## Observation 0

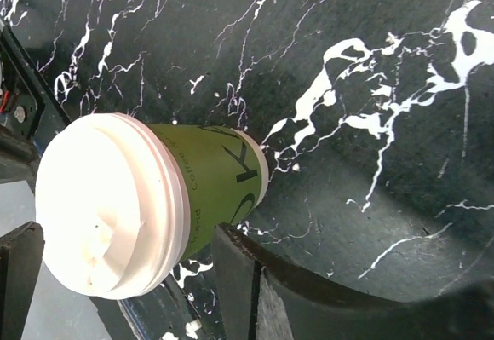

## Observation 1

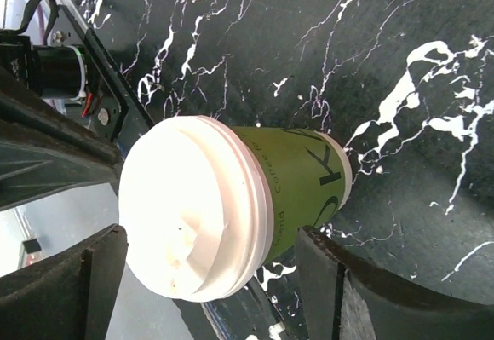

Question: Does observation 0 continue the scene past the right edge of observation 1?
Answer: Yes

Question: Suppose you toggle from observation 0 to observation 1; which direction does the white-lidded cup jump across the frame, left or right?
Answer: Right

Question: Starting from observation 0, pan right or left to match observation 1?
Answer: Left

